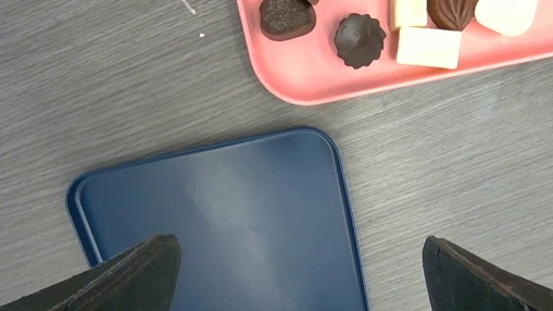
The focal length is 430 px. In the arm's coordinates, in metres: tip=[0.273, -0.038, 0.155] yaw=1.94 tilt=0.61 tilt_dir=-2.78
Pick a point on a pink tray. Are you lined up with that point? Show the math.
Pink tray: at (302, 71)
Going straight down, the gripper lands at: (301, 162)
Gap right in the image ≈ 0.000 m
Gap up in the image ≈ 0.059 m
Image right, in the arm's axes = (cos(yaw), sin(yaw)) = (cos(1.94), sin(1.94)) = (-0.361, 0.933)
Image up, in the arm's axes = (-sin(yaw), cos(yaw)) = (-0.933, -0.361)
Move = gap right × image right + gap up × image up = 0.000 × (-0.361, 0.933) + 0.059 × (-0.933, -0.361) = (-0.055, -0.021) m
Target = tip + move = (0.273, -0.038) + (-0.055, -0.021) = (0.218, -0.059) m
Length of the move = √((-0.055)² + (-0.021)²) = 0.059 m
Lined up (within 0.02 m)? 0.059 ≥ 0.02, so no
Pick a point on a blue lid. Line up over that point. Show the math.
Blue lid: at (268, 307)
Going straight down, the gripper lands at: (301, 162)
Gap right in the image ≈ -0.025 m
Gap up in the image ≈ -0.110 m
Image right, in the arm's axes = (cos(yaw), sin(yaw)) = (cos(1.94), sin(1.94)) = (-0.361, 0.933)
Image up, in the arm's axes = (-sin(yaw), cos(yaw)) = (-0.933, -0.361)
Move = gap right × image right + gap up × image up = -0.025 × (-0.361, 0.933) + (-0.110) × (-0.933, -0.361) = (0.112, 0.016) m
Target = tip + move = (0.273, -0.038) + (0.112, 0.016) = (0.385, -0.022) m
Length of the move = √(0.112² + 0.016²) = 0.113 m
Lined up before moving (within 0.02 m)? 0.113 ≥ 0.02, so no
